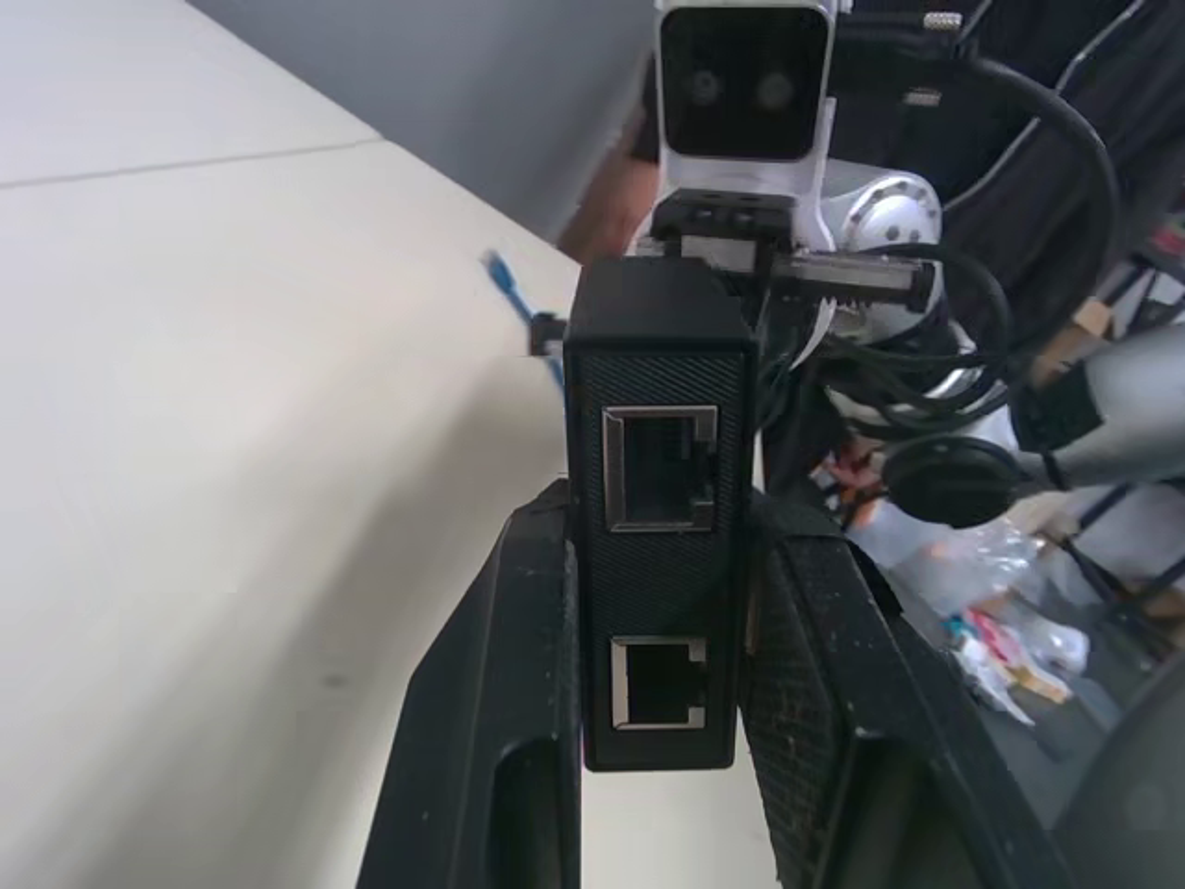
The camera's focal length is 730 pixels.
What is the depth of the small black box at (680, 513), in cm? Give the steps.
Real size ~ 1.9 cm
Edge pixels: (574, 513), (745, 513)
Size in the image = 745 - 574 = 171 px
Depth = focal length * real size / size in the image = 730 * 1.9 / 171 = 8.1 cm
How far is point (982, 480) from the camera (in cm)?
35.6
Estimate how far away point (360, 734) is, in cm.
20.1
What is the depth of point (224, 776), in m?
0.17
